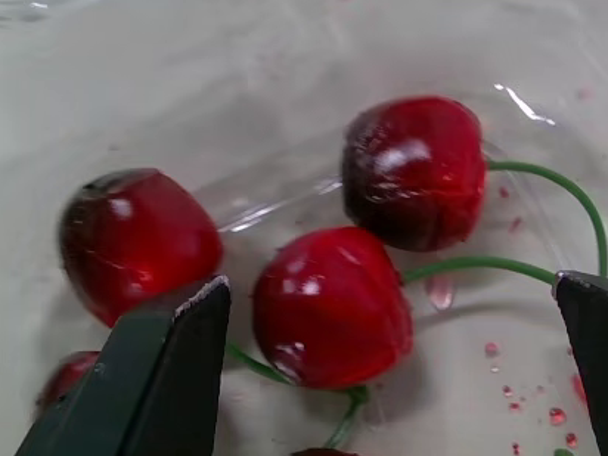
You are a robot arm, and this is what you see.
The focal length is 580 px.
From the image, the width of the cherries is estimated at 2.9 cm.
